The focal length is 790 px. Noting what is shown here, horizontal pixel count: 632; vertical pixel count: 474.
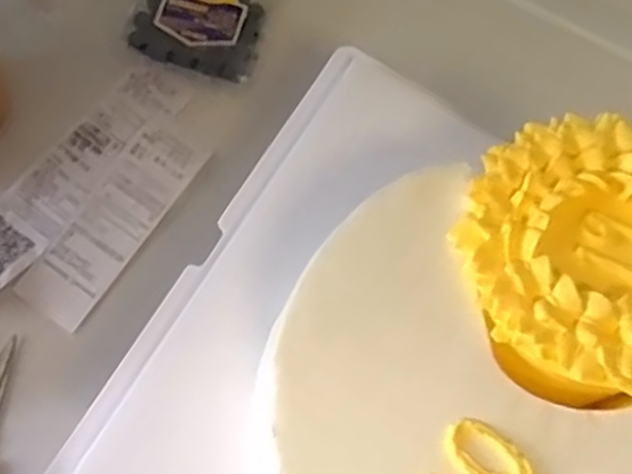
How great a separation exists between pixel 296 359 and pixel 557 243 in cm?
12.9

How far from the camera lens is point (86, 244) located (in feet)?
1.876

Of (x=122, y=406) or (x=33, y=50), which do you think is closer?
(x=122, y=406)

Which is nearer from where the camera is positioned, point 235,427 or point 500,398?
point 500,398

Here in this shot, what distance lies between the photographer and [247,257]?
1.448 feet

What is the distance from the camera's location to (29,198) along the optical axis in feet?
1.897

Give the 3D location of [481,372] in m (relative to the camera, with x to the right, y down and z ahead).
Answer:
(0.070, 0.058, 0.347)

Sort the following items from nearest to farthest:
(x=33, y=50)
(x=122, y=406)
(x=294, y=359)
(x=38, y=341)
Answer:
(x=294, y=359) → (x=122, y=406) → (x=38, y=341) → (x=33, y=50)

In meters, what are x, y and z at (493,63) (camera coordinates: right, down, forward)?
(0.161, -0.160, 0.760)

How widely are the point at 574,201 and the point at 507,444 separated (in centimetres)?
11.7

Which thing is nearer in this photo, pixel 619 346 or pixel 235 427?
pixel 619 346

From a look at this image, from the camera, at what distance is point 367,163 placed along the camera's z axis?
464 millimetres

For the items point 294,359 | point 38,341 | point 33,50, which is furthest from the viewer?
point 33,50

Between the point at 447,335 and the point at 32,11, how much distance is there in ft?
1.471

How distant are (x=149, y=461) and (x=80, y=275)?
0.206 meters

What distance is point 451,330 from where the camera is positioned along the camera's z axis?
352 mm

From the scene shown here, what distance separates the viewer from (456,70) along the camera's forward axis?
2.472 ft

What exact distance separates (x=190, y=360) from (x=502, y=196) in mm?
177

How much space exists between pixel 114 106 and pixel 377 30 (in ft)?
0.892

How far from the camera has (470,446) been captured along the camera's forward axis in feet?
1.084

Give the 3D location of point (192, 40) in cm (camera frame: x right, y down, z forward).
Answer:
(-9.7, -15.2, 61.4)

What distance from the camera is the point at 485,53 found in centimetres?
76.5

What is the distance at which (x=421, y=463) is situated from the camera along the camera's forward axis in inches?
12.89
